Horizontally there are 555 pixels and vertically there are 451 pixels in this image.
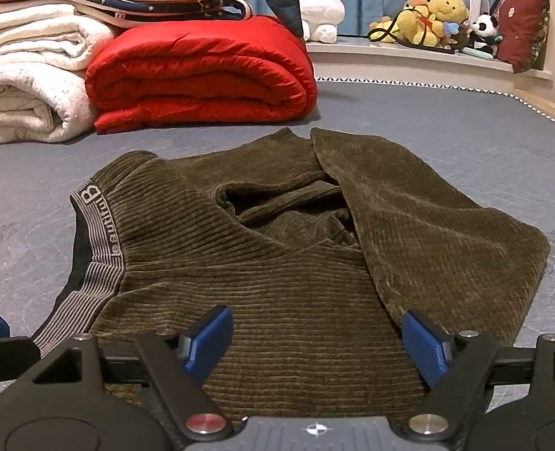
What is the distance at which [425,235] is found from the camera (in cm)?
40.3

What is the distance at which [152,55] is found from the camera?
787mm

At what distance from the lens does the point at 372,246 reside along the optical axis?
39.4 centimetres

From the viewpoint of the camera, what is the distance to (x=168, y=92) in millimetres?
859

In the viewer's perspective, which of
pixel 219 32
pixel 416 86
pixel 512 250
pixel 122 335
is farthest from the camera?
pixel 416 86

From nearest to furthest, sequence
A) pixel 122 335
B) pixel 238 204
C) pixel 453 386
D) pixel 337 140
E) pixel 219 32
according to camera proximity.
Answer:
pixel 453 386, pixel 122 335, pixel 238 204, pixel 337 140, pixel 219 32

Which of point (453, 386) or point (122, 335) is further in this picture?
point (122, 335)

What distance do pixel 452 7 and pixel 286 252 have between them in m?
1.470

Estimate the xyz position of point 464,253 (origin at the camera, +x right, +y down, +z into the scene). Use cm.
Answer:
(20.6, 3.2, 37.8)

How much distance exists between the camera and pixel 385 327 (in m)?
0.320

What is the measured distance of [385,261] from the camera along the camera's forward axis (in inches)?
14.80

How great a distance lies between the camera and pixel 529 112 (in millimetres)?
1074

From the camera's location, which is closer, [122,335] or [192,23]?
[122,335]

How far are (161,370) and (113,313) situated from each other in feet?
0.980

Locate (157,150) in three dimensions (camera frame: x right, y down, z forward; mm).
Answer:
(-261, -161, 772)

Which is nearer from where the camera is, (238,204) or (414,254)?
(414,254)

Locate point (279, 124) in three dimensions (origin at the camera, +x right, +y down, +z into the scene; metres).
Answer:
(0.003, -0.245, 0.892)

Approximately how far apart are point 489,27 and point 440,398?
5.681 feet

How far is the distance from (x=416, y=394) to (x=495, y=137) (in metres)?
0.789

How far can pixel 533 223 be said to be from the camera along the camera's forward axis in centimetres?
46.4

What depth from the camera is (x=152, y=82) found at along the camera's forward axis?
2.750ft

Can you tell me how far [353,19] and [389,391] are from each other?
1.960 m

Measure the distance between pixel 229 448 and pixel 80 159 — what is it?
2.780 ft
